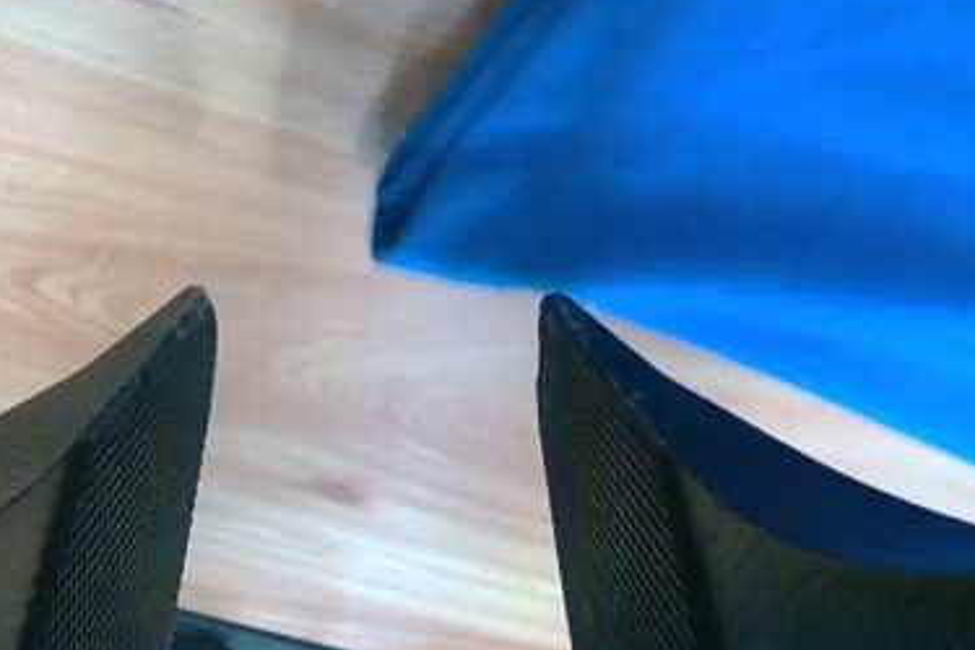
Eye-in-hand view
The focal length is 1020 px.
Straight-line range from the fingertips to the blue cloth at (835,102): 7.2 centimeters.
